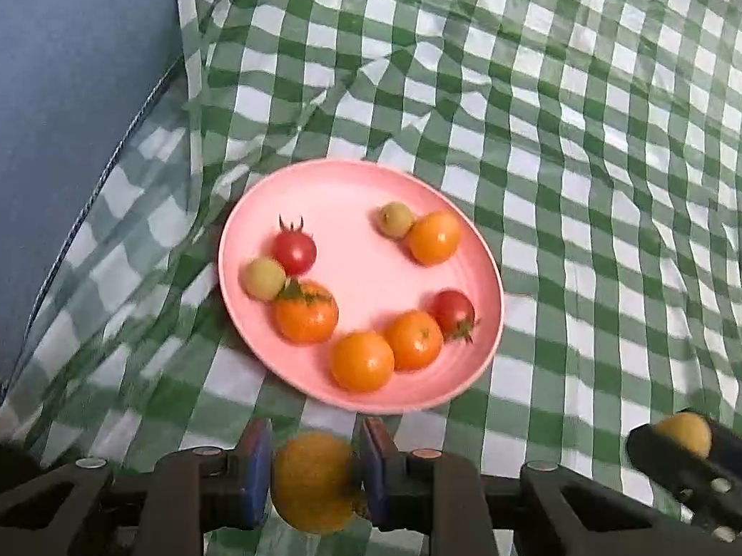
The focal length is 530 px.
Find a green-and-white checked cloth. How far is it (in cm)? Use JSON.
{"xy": [603, 34], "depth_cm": 51.6}
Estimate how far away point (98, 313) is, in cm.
28.5
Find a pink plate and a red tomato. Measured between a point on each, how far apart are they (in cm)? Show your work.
Pink plate: pixel (374, 282), depth ≈ 37.0 cm
Red tomato: pixel (295, 250), depth ≈ 34.1 cm
Gap across the image ≈ 5.7 cm
Depth gap = 37.0 - 34.1 = 2.9 cm
Straight-line distance = sqrt(gap across the image^2 + depth gap^2) = sqrt(5.7^2 + 2.9^2) = 6.4 cm
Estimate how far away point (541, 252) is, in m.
0.42
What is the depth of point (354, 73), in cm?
45.6
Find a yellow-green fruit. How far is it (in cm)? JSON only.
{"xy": [314, 488], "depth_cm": 12.5}
